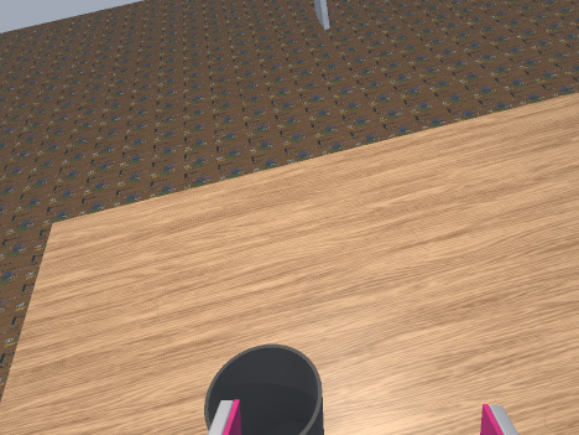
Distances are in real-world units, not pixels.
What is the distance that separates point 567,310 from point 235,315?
1.144ft

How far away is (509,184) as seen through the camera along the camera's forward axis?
62.9cm

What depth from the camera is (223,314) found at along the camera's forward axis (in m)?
0.564

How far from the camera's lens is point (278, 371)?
40.9cm

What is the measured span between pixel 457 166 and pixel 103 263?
1.624 feet

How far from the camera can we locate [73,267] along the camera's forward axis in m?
0.672

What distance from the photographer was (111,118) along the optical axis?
2739 mm

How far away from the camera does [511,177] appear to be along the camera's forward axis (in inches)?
25.08

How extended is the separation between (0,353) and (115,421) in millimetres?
1415

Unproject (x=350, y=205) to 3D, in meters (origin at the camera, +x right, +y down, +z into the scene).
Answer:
(0.082, -0.016, 0.658)

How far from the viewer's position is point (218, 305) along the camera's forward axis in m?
0.575

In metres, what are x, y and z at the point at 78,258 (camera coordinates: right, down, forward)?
(-0.283, 0.055, 0.683)

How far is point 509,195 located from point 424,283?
0.180 meters

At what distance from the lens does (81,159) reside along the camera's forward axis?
2.478 meters
